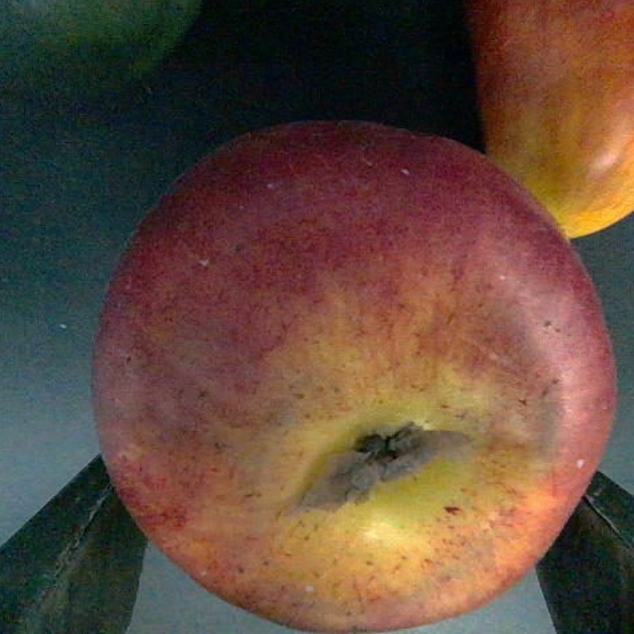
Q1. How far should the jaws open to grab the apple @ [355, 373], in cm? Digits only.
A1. 6.6

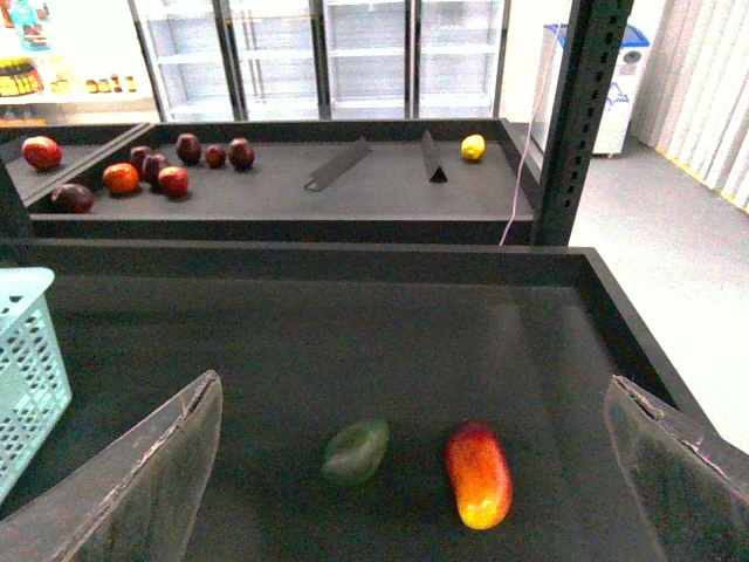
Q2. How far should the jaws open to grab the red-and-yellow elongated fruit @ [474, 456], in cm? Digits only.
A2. 6.2

